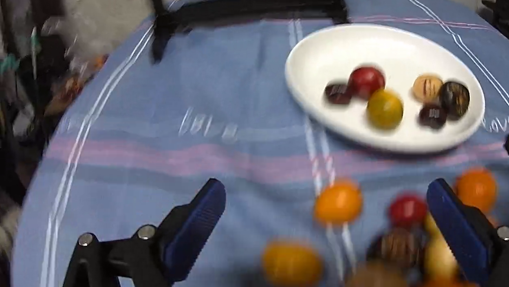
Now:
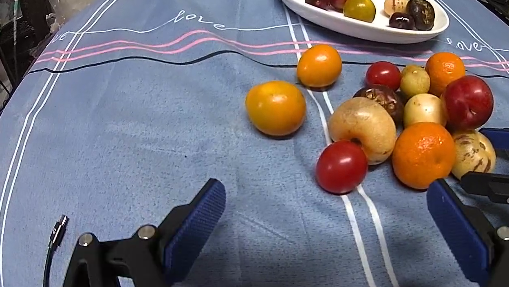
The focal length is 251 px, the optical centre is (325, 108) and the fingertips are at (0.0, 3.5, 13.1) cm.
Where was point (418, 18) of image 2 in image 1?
[451, 108]
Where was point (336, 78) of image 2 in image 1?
[356, 214]
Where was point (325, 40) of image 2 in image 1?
[347, 153]
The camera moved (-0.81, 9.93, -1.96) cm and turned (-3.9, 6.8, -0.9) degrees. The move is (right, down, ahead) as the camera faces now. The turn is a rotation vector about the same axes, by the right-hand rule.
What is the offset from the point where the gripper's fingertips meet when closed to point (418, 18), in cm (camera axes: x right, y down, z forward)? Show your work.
Same point in image 1: (451, 108)
Lens distortion: too large to triangulate
Estimated depth ≈ 29.1 cm
Right of the camera ≈ 11.9 cm
Down from the camera ≈ -11.5 cm
From the fingertips = (right, down, depth) - fingertips = (11.9, -11.5, 29.1) - (0.0, 3.5, 13.1) = (11.9, -15.0, 16.0) cm
Would the fingertips close on that exact spot? no
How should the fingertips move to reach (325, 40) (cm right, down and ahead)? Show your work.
Same point in image 1: (347, 153)
Lens distortion: small
With the camera's turn undone = (347, 153) rotated by (3.9, -6.8, 0.9) degrees = (317, 136)
Shift in y = 136 - 40 = 96 px
Pixels from centre = 136 - 108 = 28 px
Depth = (focal length · move down - pixels from centre · move ahead) / shift = (251 · 9.93 - 28 · (-1.96)) / 96 = (2492.43 - (-54.88)) / 96 = 2547.31 / 96 = 26.5 cm
Right of the camera ≈ 0.1 cm
Down from the camera ≈ -7.3 cm
From the fingertips = (right, down, depth) - fingertips = (0.1, -7.3, 26.5) - (0.0, 3.5, 13.1) = (0.1, -10.8, 13.4) cm
Would the fingertips close on that exact spot? no
